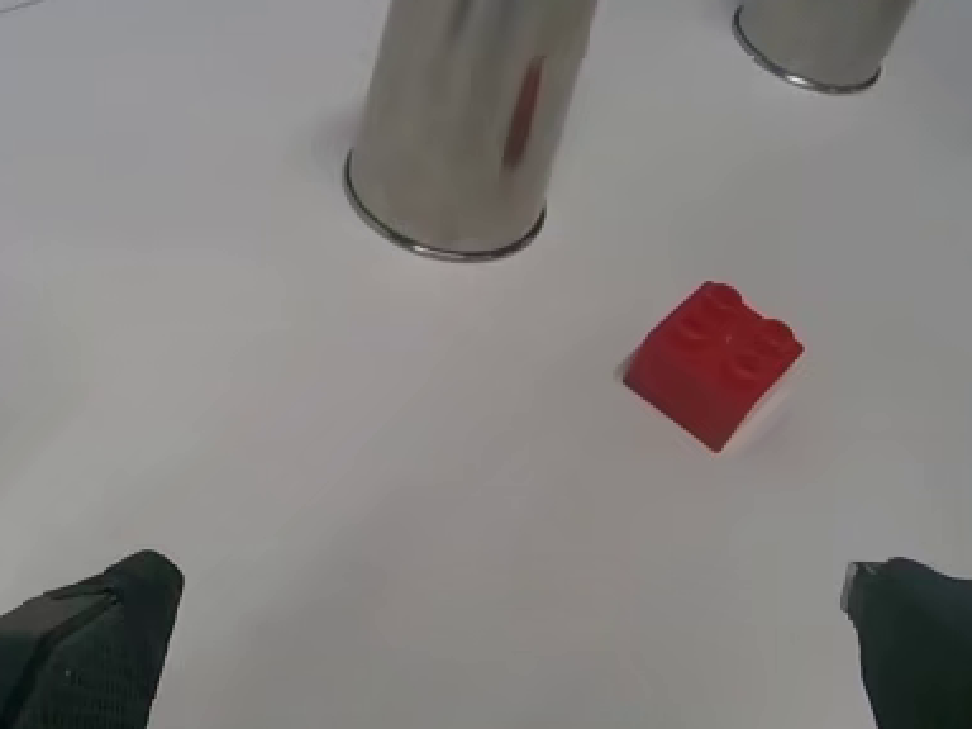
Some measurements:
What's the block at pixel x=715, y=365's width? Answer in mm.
Something like 32 mm.
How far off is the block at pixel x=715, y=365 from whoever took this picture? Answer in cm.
Roughly 25.2 cm.
